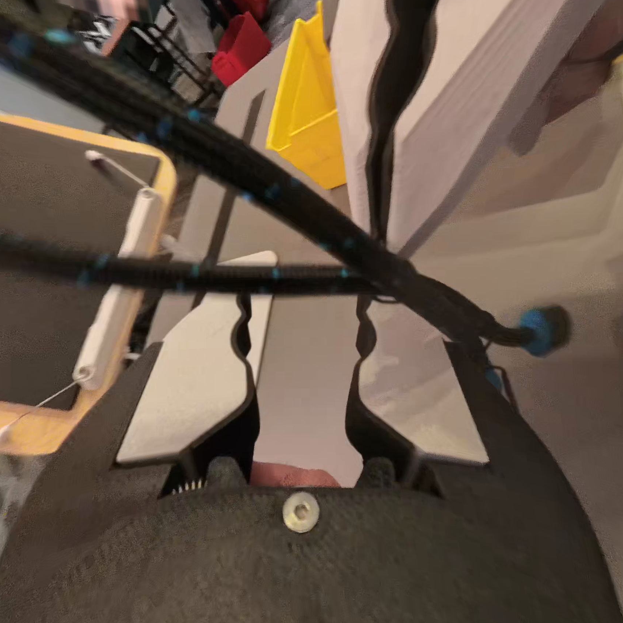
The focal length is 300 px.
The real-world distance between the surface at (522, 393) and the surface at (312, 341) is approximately 19.8 centimetres.
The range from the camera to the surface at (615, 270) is 20.6 centimetres.
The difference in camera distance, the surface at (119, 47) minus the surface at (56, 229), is 151.9 centimetres.
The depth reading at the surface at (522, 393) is 21.7 centimetres.
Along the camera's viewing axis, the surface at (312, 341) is 34.4 centimetres out.
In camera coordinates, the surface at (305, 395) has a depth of 32.7 centimetres.
